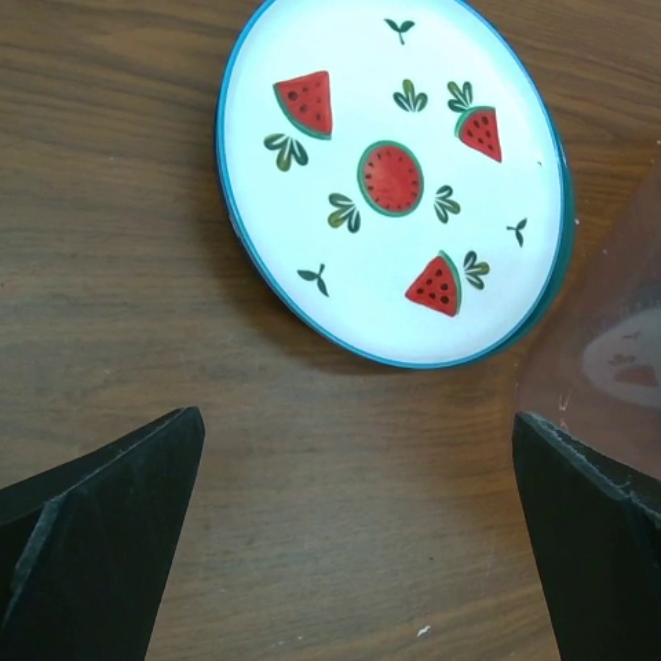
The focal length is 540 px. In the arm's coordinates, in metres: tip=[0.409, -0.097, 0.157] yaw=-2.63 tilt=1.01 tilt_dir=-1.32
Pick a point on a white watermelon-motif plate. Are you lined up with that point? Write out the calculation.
White watermelon-motif plate: at (395, 172)
Spot straight below the gripper: (261, 412)
Offset right in the image ≈ 0.060 m
Offset up in the image ≈ 0.125 m
Image right, in the arm's axes = (cos(yaw), sin(yaw)) = (cos(-2.63), sin(-2.63)) = (-0.872, -0.490)
Image up, in the arm's axes = (-sin(yaw), cos(yaw)) = (0.490, -0.872)
Move = offset right × image right + offset up × image up = 0.060 × (-0.872, -0.490) + 0.125 × (0.490, -0.872) = (0.009, -0.138) m
New position = tip + move = (0.409, -0.097) + (0.009, -0.138) = (0.418, -0.235) m
Distance to move = √(0.009² + (-0.138)²) = 0.138 m
Lined up (within 0.02 m)? 0.138 ≥ 0.02, so no
